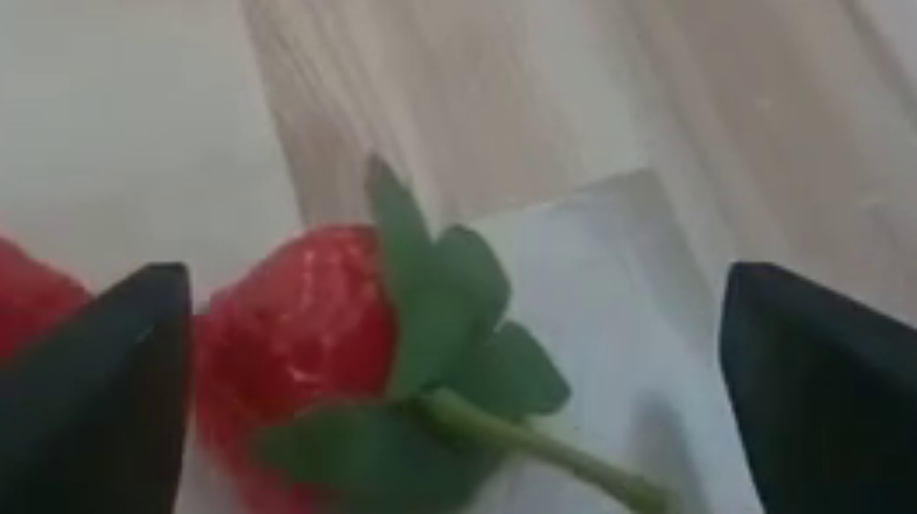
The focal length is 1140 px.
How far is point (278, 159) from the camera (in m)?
0.146
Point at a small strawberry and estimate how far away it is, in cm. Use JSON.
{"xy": [376, 386], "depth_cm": 11.5}
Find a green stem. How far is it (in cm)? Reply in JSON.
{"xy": [446, 407], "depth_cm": 11.6}
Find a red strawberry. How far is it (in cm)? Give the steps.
Pixel: (299, 330)
Endpoints: (230, 472), (352, 228)
Size in the image = sqrt((352 - 230)^2 + (472 - 228)^2) = 273 px
Actual size: about 2.8 cm
Distance = focal length * actual size / size in the image = 1140 * 2.8 / 273 = 11.7 cm
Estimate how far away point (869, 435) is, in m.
0.081
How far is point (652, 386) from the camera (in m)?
0.129
